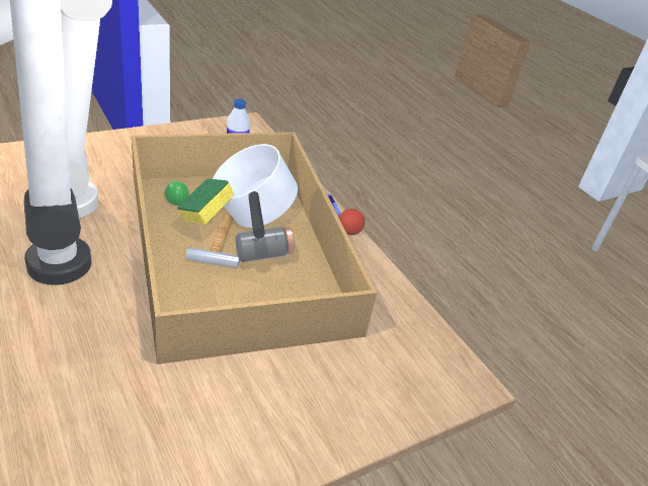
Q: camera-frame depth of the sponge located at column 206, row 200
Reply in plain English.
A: The distance from the camera to the sponge located at column 206, row 200 is 127cm.
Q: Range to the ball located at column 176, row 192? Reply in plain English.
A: In this image, the depth of the ball located at column 176, row 192 is roughly 145cm.
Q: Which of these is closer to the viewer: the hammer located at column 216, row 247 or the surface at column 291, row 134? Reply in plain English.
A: Comparing how far the hammer located at column 216, row 247 and the surface at column 291, row 134 are from the camera, the nearer is the hammer located at column 216, row 247.
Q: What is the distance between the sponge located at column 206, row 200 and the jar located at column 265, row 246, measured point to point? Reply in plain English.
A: Between the sponge located at column 206, row 200 and the jar located at column 265, row 246, the distance is 15cm.
